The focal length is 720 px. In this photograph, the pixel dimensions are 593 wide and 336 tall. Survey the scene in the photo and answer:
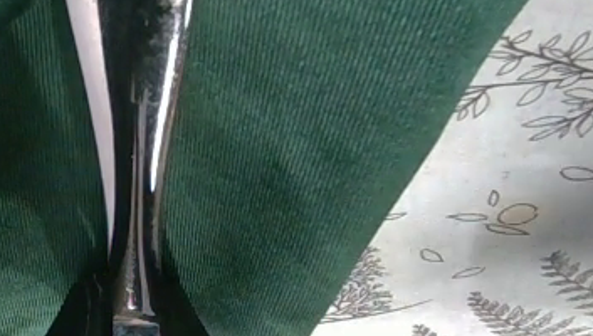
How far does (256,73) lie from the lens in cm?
10.9

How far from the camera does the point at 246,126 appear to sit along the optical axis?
116 millimetres

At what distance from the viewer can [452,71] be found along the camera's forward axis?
112mm

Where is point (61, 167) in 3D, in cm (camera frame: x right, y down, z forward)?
(-3.9, 0.0, 11.6)

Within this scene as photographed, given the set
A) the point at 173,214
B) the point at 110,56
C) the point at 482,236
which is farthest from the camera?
the point at 482,236

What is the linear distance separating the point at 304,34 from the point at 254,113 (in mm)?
16

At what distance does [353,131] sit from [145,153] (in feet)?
0.108

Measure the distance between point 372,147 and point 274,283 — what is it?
0.037 m

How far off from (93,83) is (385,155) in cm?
4.9

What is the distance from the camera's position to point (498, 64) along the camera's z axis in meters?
0.121

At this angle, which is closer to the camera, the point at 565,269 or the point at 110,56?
the point at 110,56

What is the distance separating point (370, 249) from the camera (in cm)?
15.8

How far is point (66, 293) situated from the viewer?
0.138 meters

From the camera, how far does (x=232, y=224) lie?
130mm

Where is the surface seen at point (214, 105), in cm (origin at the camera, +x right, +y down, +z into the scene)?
(-1.3, -1.0, 11.3)

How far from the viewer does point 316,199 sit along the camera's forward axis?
0.127 metres

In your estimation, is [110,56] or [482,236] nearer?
[110,56]

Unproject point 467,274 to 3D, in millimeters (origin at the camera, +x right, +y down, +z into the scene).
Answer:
(37, 24, 170)

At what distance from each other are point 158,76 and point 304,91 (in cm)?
2.3

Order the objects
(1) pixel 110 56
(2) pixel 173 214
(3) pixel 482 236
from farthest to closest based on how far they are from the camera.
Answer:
(3) pixel 482 236, (2) pixel 173 214, (1) pixel 110 56

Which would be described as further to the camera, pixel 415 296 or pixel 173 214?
pixel 415 296

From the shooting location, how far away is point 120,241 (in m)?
0.121
